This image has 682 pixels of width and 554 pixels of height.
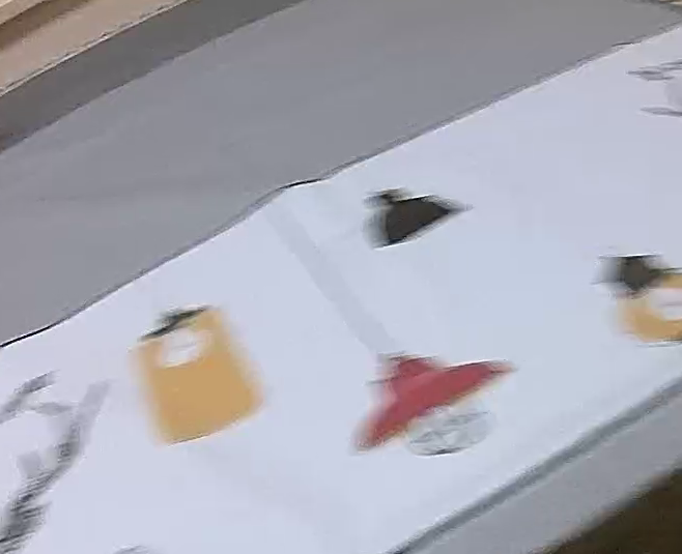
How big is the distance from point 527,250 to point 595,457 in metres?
0.156

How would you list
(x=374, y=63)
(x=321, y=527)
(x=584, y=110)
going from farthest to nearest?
(x=374, y=63), (x=584, y=110), (x=321, y=527)

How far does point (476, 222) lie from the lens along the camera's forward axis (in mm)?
472

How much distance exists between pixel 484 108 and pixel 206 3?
2.373 feet

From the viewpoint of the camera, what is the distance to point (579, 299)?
0.388 m

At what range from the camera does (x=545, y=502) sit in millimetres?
299

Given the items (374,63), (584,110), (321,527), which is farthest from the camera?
(374,63)

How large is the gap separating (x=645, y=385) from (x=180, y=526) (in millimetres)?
228

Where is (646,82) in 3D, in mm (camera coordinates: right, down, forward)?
(228, -159, 556)

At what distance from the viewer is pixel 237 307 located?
1.575ft

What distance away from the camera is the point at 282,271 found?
495 mm

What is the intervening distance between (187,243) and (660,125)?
346mm

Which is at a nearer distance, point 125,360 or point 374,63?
point 125,360

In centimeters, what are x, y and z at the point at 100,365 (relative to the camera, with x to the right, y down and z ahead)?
(-15.6, 5.2, 48.5)

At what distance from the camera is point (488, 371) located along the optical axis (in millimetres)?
368

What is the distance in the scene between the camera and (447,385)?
369mm

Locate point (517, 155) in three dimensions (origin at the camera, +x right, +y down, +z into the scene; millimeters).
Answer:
(118, -86, 521)

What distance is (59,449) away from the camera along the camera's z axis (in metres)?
0.432

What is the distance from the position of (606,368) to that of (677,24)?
0.435 metres

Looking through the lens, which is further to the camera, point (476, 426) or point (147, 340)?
point (147, 340)

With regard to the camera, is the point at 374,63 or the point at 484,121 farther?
the point at 374,63

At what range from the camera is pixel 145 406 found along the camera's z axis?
43.4cm

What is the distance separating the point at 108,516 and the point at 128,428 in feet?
0.206
